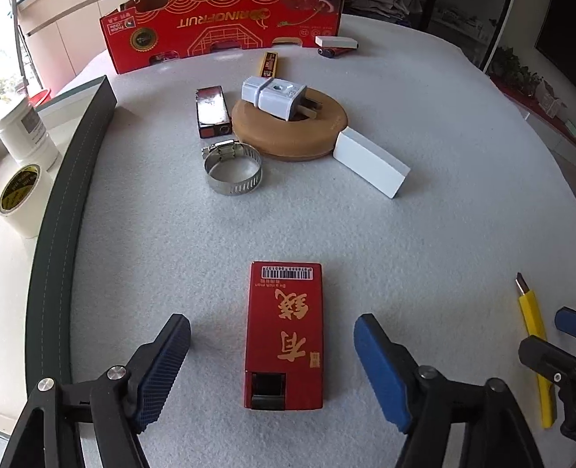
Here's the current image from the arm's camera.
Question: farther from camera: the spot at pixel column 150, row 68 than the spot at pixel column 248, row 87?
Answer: yes

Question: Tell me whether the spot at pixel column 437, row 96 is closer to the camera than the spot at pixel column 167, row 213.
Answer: no

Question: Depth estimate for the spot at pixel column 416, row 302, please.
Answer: 0.130 meters

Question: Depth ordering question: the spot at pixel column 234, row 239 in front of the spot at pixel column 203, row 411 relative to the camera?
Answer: no

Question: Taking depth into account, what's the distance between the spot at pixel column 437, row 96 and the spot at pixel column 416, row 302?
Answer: 0.262 meters

